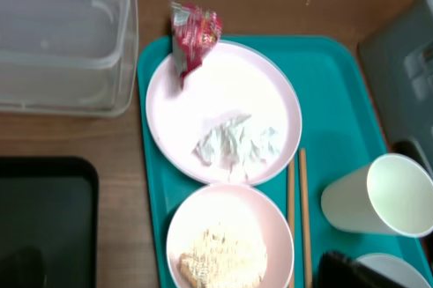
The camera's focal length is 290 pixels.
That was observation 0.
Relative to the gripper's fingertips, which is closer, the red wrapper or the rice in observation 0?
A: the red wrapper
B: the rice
B
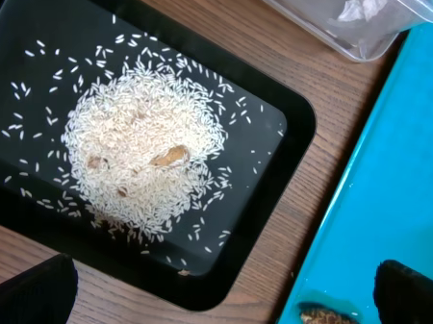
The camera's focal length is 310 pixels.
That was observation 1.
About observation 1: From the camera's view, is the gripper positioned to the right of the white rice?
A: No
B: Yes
B
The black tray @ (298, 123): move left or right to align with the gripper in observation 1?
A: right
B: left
B
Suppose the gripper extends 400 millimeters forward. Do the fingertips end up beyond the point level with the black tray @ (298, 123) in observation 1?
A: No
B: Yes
B
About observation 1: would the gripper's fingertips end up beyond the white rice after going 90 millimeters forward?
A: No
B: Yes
A
